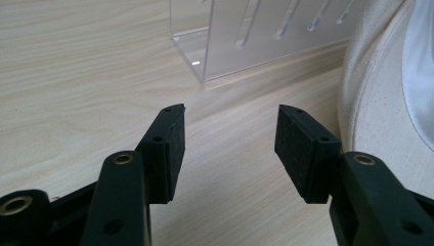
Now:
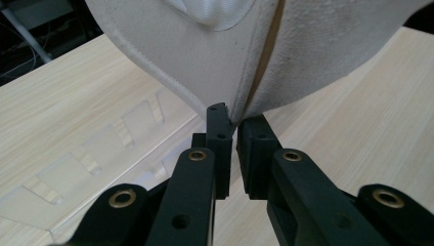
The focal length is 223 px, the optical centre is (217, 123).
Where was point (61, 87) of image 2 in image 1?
out of view
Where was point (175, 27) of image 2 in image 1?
out of view
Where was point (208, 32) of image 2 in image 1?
out of view
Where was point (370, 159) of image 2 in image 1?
out of view
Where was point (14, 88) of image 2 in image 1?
out of view
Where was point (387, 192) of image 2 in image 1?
on the gripper
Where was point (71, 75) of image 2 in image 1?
out of view
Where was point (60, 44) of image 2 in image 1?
out of view
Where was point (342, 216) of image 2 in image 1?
on the gripper
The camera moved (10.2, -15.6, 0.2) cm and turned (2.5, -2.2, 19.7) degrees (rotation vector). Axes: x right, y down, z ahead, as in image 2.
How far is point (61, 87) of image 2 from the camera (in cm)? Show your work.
Match in image 1: out of view, so can't triangulate
Depth ≈ 33.8 cm
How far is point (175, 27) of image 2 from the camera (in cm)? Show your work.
Match in image 1: out of view, so can't triangulate
Depth ≈ 15.0 cm
